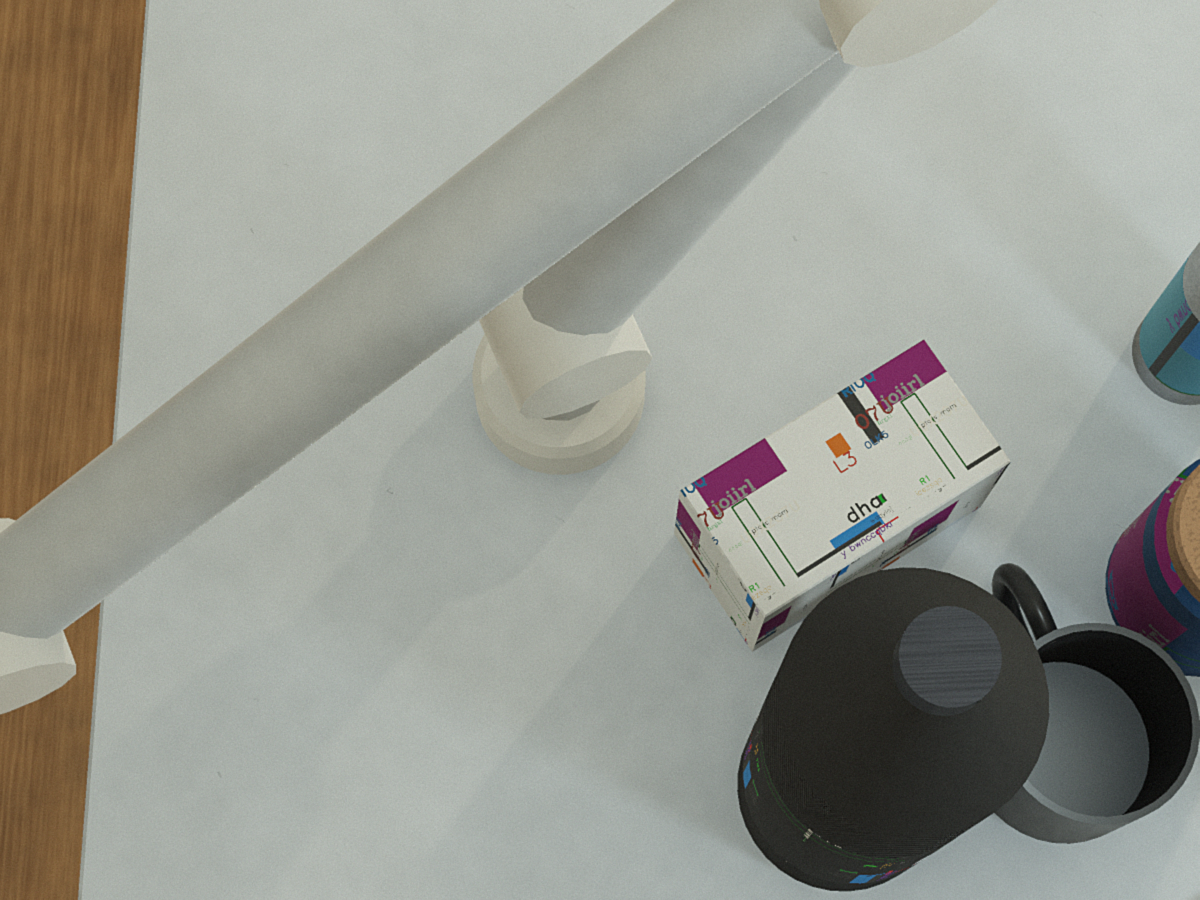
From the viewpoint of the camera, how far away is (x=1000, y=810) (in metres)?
0.940

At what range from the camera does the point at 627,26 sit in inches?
41.34

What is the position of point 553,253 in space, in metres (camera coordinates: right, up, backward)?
(-0.015, 0.065, -0.741)

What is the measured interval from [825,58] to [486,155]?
0.387 ft

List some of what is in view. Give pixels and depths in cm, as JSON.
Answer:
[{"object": "box", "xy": [838, 493], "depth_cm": 91.0}, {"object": "bottle", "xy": [891, 728], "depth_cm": 68.6}]

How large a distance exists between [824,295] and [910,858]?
0.300 m

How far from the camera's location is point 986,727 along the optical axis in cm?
68.8

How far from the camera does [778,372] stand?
1.005 metres

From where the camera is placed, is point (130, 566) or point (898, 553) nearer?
point (130, 566)

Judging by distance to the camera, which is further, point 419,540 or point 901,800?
point 419,540

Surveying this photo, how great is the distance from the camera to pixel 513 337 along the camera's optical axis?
875 mm

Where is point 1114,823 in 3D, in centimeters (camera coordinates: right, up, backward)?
(20.0, -14.5, -87.6)

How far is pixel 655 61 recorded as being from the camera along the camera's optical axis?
699 mm

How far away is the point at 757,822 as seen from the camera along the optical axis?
904 millimetres

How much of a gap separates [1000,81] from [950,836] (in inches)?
16.79

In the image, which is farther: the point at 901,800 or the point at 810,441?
the point at 810,441

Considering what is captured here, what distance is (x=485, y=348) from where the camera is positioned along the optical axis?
0.971m

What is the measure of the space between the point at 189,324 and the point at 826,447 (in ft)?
0.978
